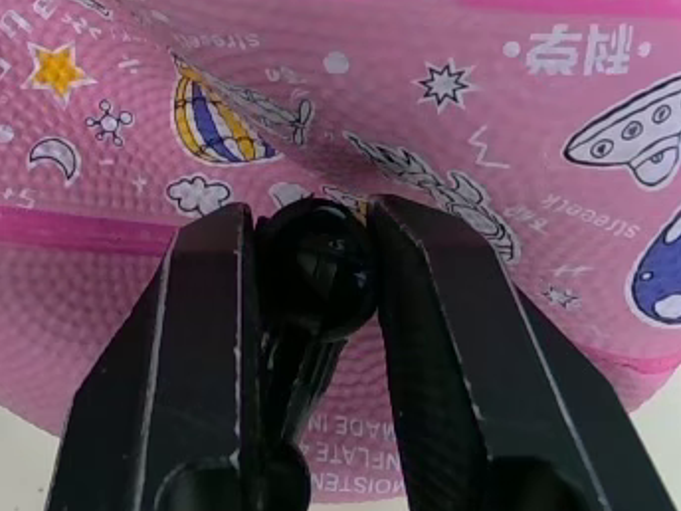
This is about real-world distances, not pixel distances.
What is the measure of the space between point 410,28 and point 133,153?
4.6 centimetres

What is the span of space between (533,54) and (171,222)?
5.4cm

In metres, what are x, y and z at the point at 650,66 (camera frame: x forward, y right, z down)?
(0.087, 0.033, -0.021)

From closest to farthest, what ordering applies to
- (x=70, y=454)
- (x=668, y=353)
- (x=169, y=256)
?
(x=70, y=454)
(x=169, y=256)
(x=668, y=353)

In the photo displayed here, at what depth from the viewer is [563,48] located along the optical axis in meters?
0.08

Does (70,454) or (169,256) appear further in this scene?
(169,256)

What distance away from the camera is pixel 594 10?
81 mm

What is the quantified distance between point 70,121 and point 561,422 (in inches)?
2.85

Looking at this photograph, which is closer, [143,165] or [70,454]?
[70,454]

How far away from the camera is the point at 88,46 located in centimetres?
9.9

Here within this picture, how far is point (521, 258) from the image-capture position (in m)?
0.10

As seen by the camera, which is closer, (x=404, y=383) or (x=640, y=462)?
(x=640, y=462)

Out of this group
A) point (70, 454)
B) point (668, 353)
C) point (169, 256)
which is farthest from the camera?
point (668, 353)

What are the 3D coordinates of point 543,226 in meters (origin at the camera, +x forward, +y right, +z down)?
(0.101, 0.025, -0.004)

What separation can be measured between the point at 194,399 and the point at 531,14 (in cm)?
5.0

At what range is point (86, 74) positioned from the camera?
0.330 ft

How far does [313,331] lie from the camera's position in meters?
0.10

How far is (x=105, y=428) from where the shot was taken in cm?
6.2

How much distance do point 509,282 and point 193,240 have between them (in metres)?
0.04

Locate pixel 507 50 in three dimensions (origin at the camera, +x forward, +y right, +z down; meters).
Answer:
(0.081, 0.017, -0.021)

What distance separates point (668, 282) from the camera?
0.357 feet

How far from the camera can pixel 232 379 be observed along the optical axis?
0.212 feet

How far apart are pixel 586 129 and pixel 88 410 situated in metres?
0.06
